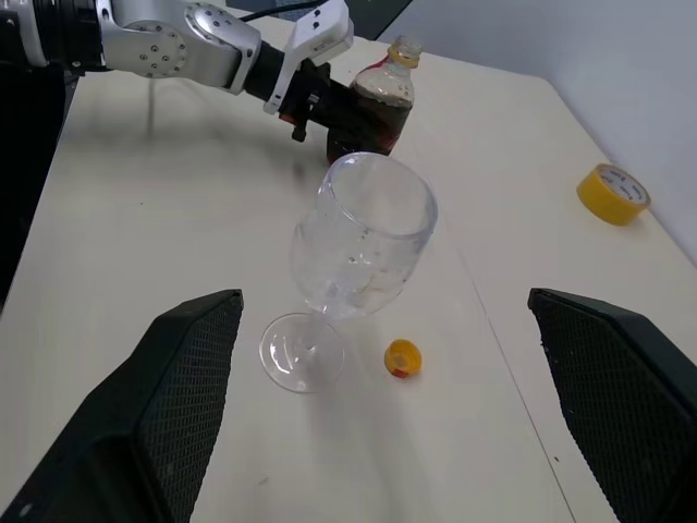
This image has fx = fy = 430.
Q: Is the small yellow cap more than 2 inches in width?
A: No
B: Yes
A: A
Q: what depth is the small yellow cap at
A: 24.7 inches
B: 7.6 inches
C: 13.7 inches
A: C
